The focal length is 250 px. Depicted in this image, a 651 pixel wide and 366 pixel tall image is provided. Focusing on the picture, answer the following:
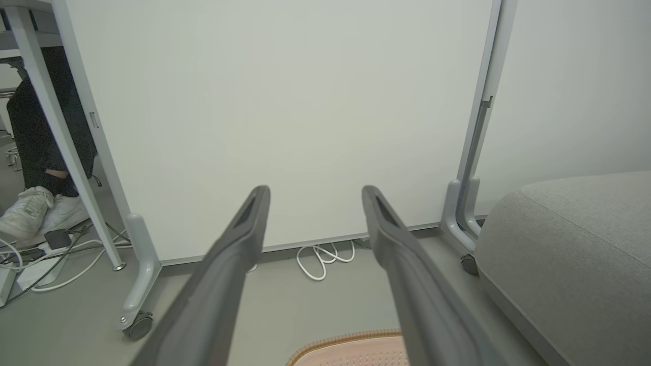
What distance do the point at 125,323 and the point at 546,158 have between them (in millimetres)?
1330

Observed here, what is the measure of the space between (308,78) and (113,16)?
408 mm

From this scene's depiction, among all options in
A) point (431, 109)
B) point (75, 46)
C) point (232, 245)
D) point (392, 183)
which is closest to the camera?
point (232, 245)

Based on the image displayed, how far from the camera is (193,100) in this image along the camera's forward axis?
0.56 metres

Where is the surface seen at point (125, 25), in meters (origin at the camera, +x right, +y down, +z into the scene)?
(-0.397, -0.301, 0.480)

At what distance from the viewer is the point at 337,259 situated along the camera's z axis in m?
0.81

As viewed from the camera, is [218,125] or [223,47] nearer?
[223,47]

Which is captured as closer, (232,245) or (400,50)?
(232,245)

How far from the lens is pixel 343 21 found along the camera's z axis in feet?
1.82

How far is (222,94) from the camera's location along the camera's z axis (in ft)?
1.86

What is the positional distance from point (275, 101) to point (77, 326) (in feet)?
2.50

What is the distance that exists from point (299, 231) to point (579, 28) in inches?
39.55

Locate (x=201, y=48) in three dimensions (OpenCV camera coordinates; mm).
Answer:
(-261, -269, 523)

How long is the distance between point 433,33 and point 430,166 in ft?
1.19

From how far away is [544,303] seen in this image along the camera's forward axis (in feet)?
1.45

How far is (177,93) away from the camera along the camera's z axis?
21.54 inches

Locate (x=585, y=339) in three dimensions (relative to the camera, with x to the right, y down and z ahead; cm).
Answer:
(42.3, 26.7, 36.9)

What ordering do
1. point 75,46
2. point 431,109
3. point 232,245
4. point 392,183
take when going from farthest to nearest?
1. point 392,183
2. point 431,109
3. point 75,46
4. point 232,245

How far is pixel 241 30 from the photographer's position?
1.720ft

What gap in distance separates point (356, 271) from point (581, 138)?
91.2 cm

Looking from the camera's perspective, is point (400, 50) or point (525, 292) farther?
point (400, 50)

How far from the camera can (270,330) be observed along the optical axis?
597 mm

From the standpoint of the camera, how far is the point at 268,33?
0.54 metres
